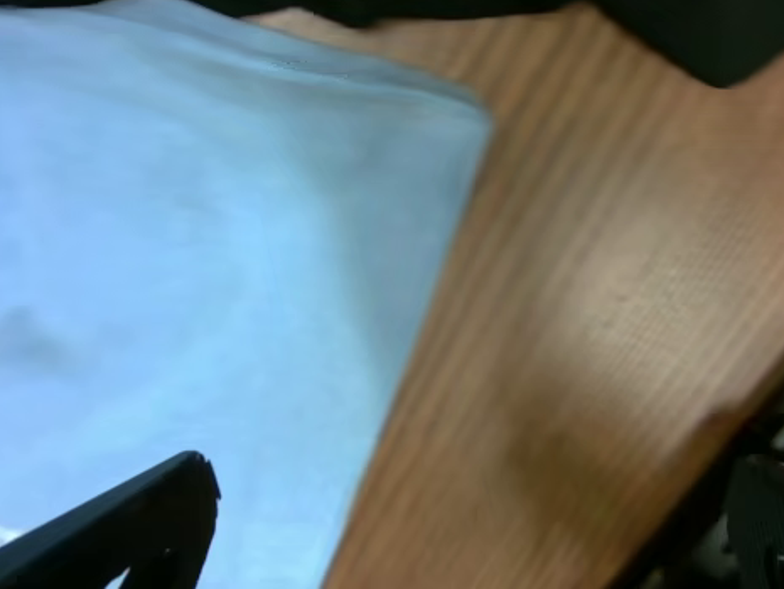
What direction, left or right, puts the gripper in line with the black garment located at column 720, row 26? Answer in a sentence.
Measured against the claw, the black garment located at column 720, row 26 lies right.
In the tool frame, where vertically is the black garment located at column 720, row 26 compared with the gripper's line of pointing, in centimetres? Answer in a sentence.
In the gripper frame, the vertical correction needed to align with the black garment located at column 720, row 26 is 7.4 cm up.
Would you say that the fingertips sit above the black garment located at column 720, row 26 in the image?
No.
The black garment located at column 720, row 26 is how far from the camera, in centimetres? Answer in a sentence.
In this image, the depth of the black garment located at column 720, row 26 is roughly 18.9 cm.
